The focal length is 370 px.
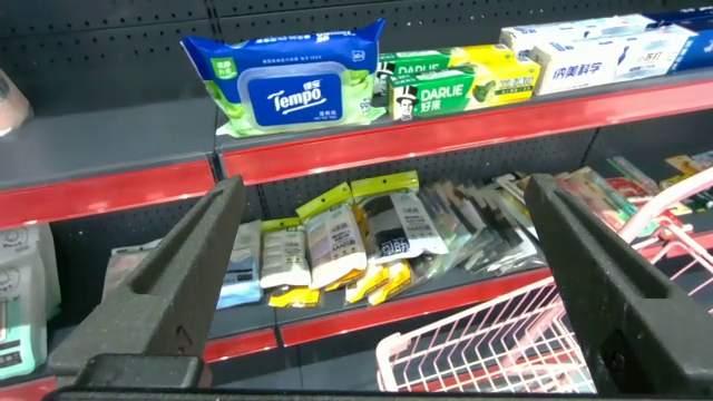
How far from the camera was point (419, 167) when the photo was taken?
2.990 ft

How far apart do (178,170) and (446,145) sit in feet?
1.068

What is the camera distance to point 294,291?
2.579ft

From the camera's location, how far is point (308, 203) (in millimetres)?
855

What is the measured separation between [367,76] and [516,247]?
2.498 feet

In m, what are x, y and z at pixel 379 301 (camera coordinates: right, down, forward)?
(0.043, 0.222, 0.812)

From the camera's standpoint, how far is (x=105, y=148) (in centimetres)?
42.0

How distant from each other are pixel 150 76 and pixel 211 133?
20.1 centimetres

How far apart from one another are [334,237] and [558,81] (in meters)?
0.499

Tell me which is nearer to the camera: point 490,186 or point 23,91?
point 23,91

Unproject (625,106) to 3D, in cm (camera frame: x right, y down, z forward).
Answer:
(37.3, -13.5, 51.3)

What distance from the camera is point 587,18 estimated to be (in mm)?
750

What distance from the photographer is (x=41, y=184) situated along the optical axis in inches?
15.06

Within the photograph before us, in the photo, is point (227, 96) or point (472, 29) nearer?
point (227, 96)

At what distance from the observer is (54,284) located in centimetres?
71.1

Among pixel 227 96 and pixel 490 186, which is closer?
pixel 227 96

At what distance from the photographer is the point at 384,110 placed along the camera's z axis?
1.463ft

